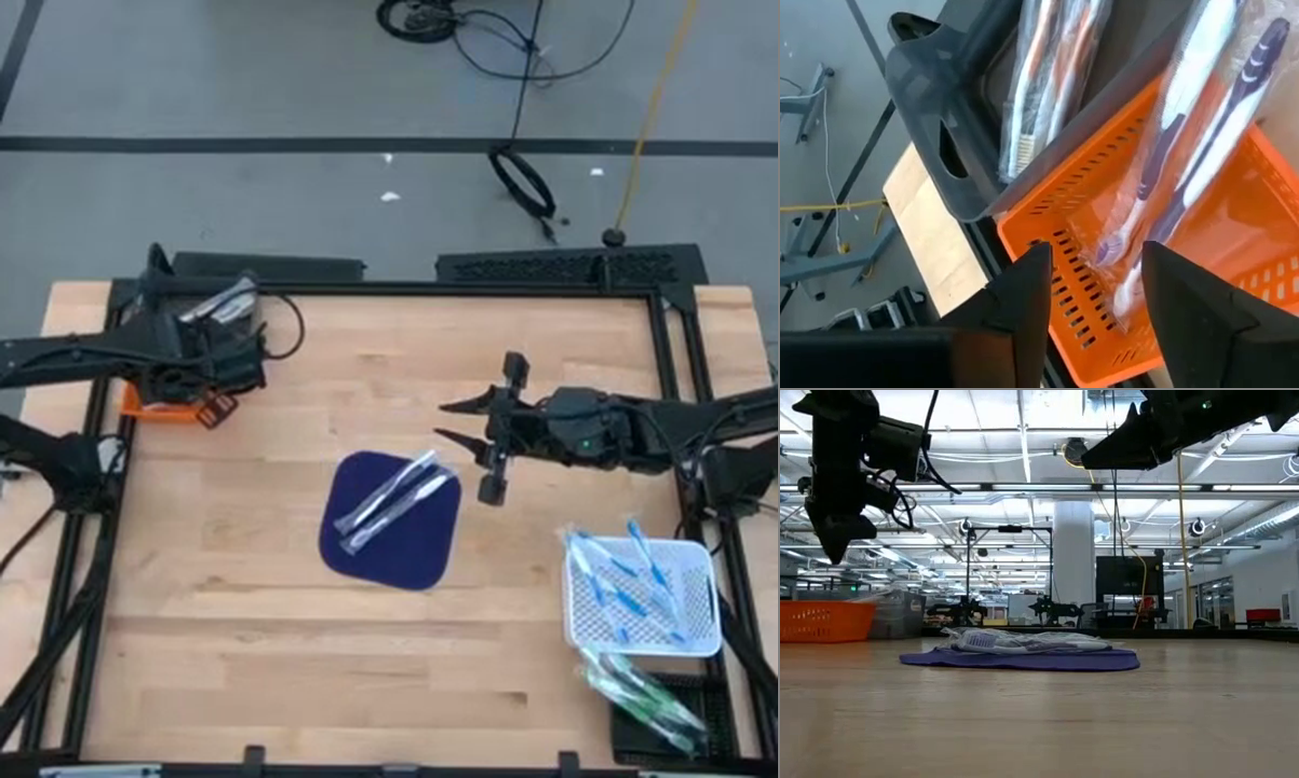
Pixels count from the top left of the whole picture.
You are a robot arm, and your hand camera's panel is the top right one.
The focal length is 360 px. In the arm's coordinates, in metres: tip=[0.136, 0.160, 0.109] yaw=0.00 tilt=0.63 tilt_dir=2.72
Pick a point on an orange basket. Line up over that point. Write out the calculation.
Orange basket: at (1281, 264)
Spot straight below the gripper: (1170, 217)
Gap right in the picture ≈ 0.046 m
Gap up in the picture ≈ -0.024 m
Picture right, in the arm's axes = (cos(yaw), sin(yaw)) = (cos(0.00), sin(0.00)) = (1.000, 0.000)
Picture up, in the arm's axes = (-sin(yaw), cos(yaw)) = (0.000, 1.000)
Move = gap right * picture right + gap up * picture up = 0.046 * (1.000, 0.000) + (-0.024) * (0.000, 1.000) = (0.046, -0.024) m
Target = tip + move = (0.136, 0.160) + (0.046, -0.024) = (0.182, 0.136) m
Length of the move = sqrt(0.046^2 + (-0.024)^2) = 0.052 m
Already lined up (within 0.02 m)? 0.052 >= 0.02, so no
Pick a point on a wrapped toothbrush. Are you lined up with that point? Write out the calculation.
Wrapped toothbrush: at (1191, 143)
Spot straight below the gripper: (1170, 217)
Gap right in the picture ≈ 0.011 m
Gap up in the picture ≈ 0.034 m
Picture right, in the arm's axes = (cos(yaw), sin(yaw)) = (cos(0.00), sin(0.00)) = (1.000, 0.000)
Picture up, in the arm's axes = (-sin(yaw), cos(yaw)) = (0.000, 1.000)
Move = gap right * picture right + gap up * picture up = 0.011 * (1.000, 0.000) + 0.034 * (0.000, 1.000) = (0.011, 0.034) m
Target = tip + move = (0.136, 0.160) + (0.011, 0.034) = (0.147, 0.194) m
Length of the move = sqrt(0.011^2 + 0.034^2) = 0.036 m
Lined up (within 0.02 m)? 0.036 >= 0.02, so no
